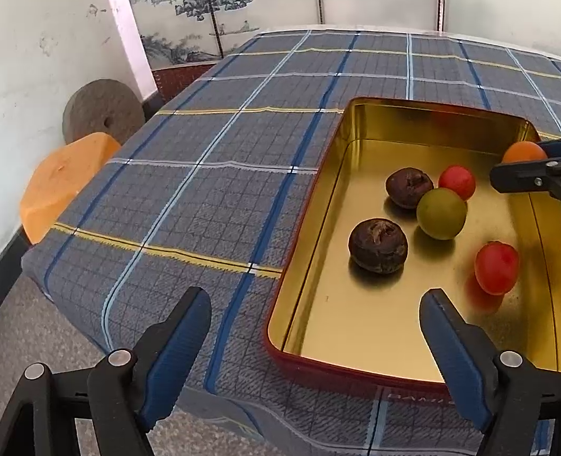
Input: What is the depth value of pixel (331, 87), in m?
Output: About 0.398 metres
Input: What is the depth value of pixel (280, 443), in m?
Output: About 0.210 metres
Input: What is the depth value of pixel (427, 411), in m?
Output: About 0.147 metres
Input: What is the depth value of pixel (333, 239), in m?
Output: About 0.237 metres
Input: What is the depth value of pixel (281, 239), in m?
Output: About 0.246 metres
